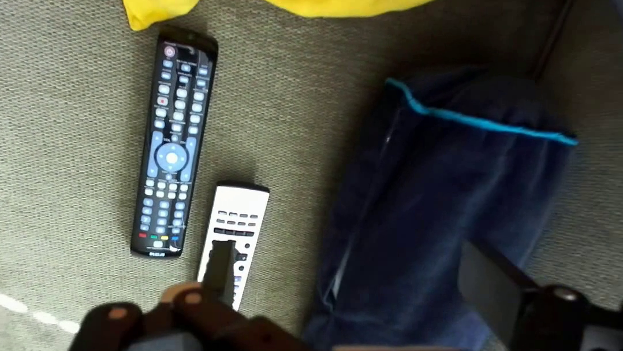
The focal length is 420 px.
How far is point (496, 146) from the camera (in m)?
0.307
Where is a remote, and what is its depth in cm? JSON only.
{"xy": [186, 48], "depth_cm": 33.1}
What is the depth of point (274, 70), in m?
0.378
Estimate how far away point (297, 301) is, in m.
0.494
